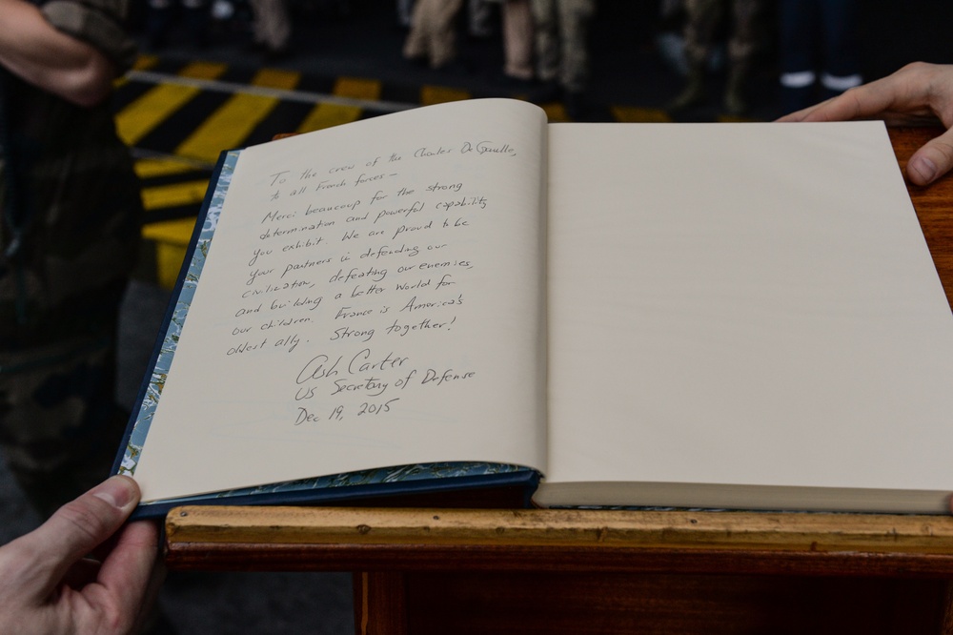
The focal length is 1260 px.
The handwritten note at <371, 300> has a width of 21 cm.
